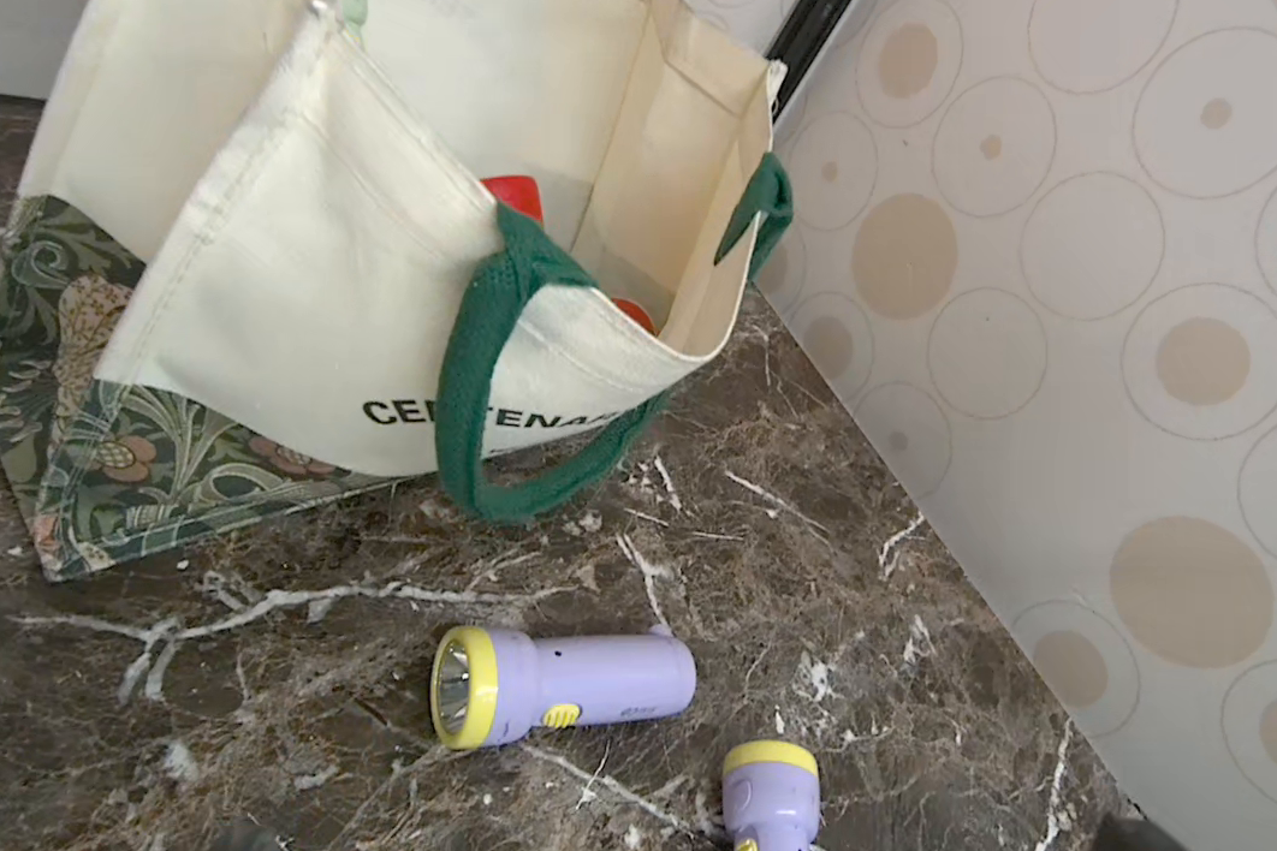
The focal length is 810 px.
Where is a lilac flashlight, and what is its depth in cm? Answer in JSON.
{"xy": [506, 679], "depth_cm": 32.7}
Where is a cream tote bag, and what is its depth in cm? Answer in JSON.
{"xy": [281, 325], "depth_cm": 26.4}
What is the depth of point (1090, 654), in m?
0.646
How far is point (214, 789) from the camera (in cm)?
29.1
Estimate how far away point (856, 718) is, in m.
0.475
